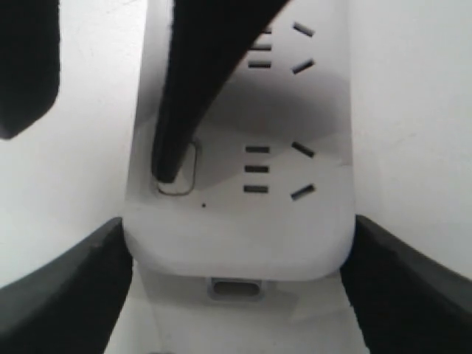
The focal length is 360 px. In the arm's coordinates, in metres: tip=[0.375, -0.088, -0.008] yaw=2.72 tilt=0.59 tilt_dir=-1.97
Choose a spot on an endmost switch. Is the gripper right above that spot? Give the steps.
Endmost switch: pixel (189, 181)
Spot straight below the gripper: (239, 257)
Offset right in the picture ≈ -0.015 m
Offset up in the picture ≈ 0.022 m
Picture right, in the arm's axes = (cos(yaw), sin(yaw)) = (cos(2.72), sin(2.72)) = (-0.912, 0.409)
Picture up, in the arm's axes = (-sin(yaw), cos(yaw)) = (-0.409, -0.912)
Move = offset right · picture right + offset up · picture up = -0.015 · (-0.912, 0.409) + 0.022 · (-0.409, -0.912) = (0.005, -0.026) m
Goal = tip + move = (0.375, -0.088) + (0.005, -0.026) = (0.380, -0.114) m
Distance to move = √(0.005² + (-0.026)²) = 0.026 m
Lined up (within 0.02 m)? 0.026 ≥ 0.02, so no
